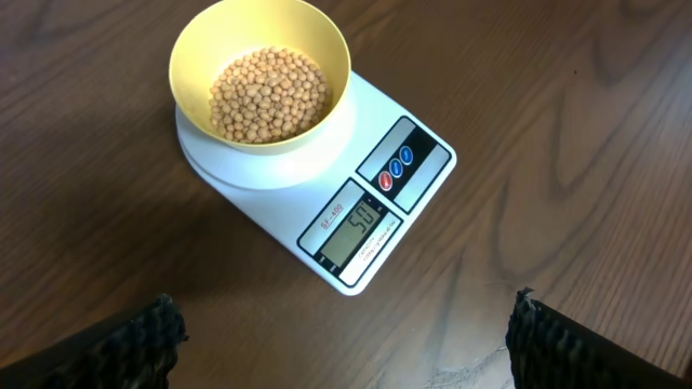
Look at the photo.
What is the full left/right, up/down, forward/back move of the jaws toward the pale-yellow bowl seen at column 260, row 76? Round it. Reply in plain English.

Head 0.07 metres to the left, 0.04 metres up and 0.21 metres forward.

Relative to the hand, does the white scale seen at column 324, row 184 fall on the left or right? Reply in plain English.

Left, that's it.

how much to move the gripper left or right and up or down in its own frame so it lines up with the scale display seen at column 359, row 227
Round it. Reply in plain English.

The alignment correction needed for the scale display seen at column 359, row 227 in gripper coordinates is 0.01 metres to the right and 0.07 metres down.

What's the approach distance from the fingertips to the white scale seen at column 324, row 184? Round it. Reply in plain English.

Still 0.18 metres.

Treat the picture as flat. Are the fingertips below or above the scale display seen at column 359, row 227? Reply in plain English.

In the picture, the fingertips are below the scale display seen at column 359, row 227.

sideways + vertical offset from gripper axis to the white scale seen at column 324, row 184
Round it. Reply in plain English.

In the gripper's own frame, pointing the fingers straight at the white scale seen at column 324, row 184 calls for a shift of 0.02 metres to the left and 0.04 metres down.

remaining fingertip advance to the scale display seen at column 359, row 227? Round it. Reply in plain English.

0.16 metres from the fingertips.

